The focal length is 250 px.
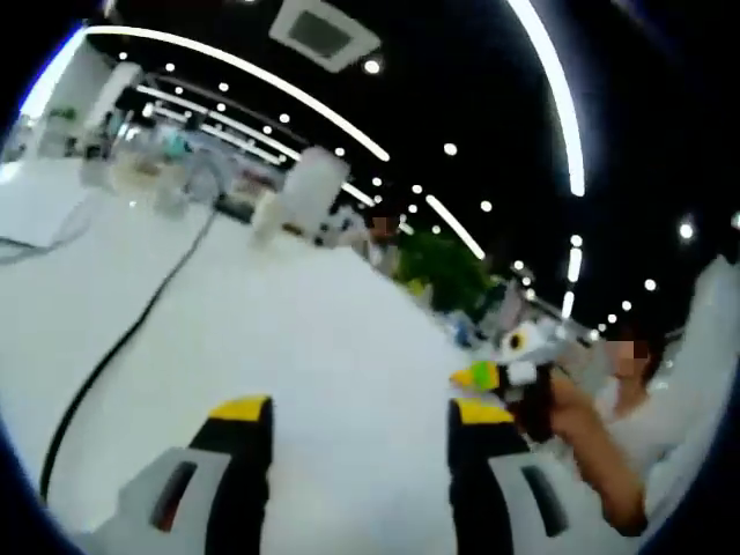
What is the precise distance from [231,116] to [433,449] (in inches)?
253.51

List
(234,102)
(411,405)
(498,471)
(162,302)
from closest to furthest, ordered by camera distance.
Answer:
(498,471)
(162,302)
(411,405)
(234,102)

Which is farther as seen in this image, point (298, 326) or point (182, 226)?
point (182, 226)

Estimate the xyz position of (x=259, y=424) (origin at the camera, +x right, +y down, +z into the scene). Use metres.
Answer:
(-0.043, 0.056, 0.082)

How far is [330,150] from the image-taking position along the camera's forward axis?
5076 millimetres

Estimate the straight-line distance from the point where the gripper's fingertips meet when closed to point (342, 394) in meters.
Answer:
0.08

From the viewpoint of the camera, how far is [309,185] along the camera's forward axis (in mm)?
4982

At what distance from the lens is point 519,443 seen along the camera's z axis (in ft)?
0.21

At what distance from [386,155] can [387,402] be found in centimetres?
483.9

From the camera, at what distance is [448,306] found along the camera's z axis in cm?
68.3

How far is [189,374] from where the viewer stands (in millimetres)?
119

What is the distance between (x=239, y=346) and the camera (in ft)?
0.57

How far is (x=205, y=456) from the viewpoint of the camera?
0.05 metres

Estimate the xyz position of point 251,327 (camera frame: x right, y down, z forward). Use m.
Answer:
(-0.107, 0.038, 0.210)

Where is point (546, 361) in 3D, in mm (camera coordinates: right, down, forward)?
(225, 93, 240)

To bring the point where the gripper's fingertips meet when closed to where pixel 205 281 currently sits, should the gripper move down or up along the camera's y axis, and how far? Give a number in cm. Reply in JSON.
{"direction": "up", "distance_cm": 5.7}

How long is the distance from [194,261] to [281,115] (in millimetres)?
6006

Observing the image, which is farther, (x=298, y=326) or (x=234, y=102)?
(x=234, y=102)

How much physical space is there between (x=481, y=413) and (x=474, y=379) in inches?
6.36

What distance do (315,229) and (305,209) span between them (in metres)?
0.48

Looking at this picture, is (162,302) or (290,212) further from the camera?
(290,212)

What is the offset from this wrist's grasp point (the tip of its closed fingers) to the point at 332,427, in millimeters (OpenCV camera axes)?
(-21, 43, 21)

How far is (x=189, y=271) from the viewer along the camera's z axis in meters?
0.24

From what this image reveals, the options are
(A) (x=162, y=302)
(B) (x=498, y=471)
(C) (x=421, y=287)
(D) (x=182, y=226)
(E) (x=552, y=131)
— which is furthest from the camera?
(E) (x=552, y=131)

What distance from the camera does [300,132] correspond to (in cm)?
497.0

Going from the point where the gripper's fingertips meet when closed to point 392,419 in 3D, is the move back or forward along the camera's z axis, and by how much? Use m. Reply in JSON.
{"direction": "forward", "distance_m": 0.063}

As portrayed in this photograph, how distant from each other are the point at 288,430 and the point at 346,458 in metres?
0.04
